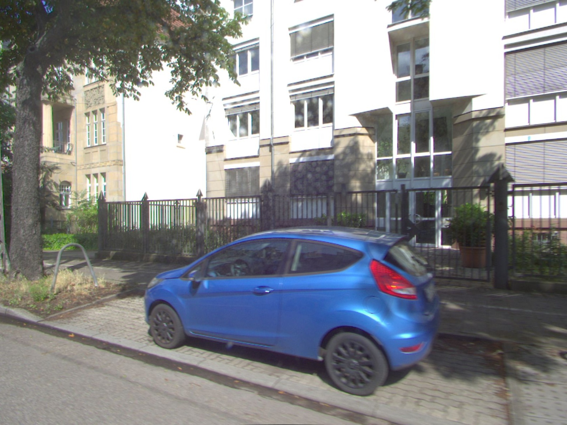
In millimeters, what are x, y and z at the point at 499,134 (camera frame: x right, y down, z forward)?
(7273, -2546, 11816)

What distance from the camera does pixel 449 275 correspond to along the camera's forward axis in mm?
8115

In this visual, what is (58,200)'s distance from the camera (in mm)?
23003

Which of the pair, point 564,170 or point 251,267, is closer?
point 251,267

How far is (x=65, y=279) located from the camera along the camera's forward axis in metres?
7.60

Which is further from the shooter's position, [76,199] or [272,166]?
[76,199]

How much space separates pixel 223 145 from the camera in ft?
57.9

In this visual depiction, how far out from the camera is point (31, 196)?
25.4 feet

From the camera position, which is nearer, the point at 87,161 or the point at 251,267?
the point at 251,267

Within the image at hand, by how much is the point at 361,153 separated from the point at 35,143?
10960 mm

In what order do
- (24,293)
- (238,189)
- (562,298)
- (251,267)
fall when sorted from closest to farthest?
1. (251,267)
2. (562,298)
3. (24,293)
4. (238,189)

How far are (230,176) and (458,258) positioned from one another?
11.0 metres

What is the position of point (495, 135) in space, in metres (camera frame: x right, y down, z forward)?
(7.20, -2.51, 11.88)

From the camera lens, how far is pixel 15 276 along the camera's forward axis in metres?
7.55

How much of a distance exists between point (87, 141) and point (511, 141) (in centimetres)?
2431

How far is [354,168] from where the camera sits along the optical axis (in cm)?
1427

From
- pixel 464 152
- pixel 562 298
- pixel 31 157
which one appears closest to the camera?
pixel 562 298

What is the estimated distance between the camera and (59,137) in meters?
25.9

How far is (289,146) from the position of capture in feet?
51.9

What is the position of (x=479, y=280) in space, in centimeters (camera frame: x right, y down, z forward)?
(393, 131, 698)

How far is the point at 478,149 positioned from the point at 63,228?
21615mm

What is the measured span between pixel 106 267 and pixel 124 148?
542 inches

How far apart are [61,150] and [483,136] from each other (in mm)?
24706
